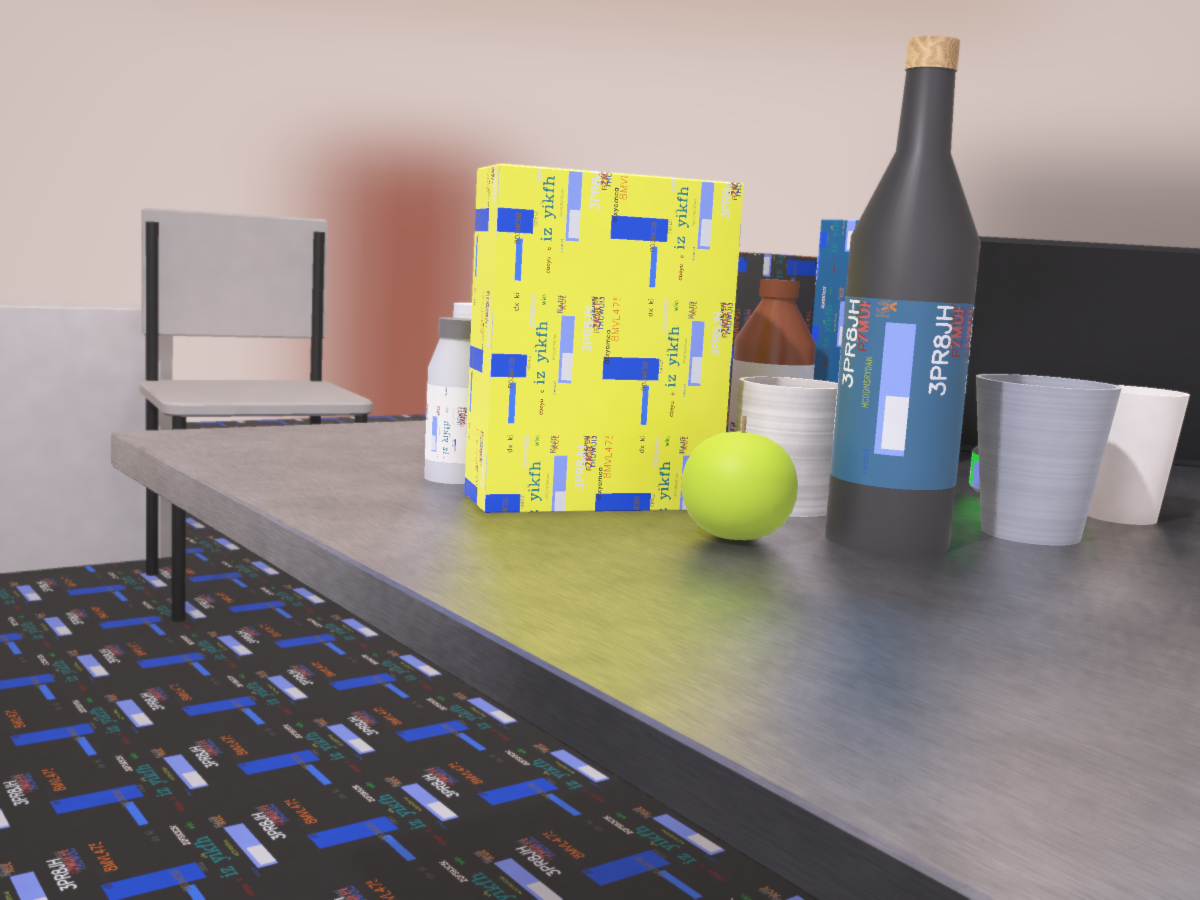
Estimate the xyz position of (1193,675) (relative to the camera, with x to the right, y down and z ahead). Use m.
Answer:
(0.258, 0.098, 0.535)

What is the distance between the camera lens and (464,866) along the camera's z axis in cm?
161.4

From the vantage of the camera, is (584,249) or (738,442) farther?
(584,249)

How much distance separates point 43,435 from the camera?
283.6 cm

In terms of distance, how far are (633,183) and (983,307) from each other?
1.437ft

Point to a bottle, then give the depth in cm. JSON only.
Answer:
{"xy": [448, 403], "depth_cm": 86.6}

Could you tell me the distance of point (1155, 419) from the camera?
33.37 inches

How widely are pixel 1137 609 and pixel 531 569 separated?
1.038 ft

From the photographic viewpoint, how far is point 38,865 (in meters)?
1.55

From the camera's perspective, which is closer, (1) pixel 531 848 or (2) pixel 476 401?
(2) pixel 476 401

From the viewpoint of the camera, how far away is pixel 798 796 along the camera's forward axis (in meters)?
0.39

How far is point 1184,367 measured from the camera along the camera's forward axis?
3.611 feet

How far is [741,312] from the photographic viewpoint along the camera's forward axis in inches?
40.98

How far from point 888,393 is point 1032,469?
125mm

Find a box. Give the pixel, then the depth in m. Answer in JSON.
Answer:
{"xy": [597, 336], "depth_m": 0.788}

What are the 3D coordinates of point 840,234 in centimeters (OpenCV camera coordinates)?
(19.4, -17.4, 99.1)

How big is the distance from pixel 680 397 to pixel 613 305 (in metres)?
0.08

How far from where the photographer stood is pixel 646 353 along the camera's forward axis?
80.0cm

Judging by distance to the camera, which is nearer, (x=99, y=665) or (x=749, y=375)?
(x=749, y=375)
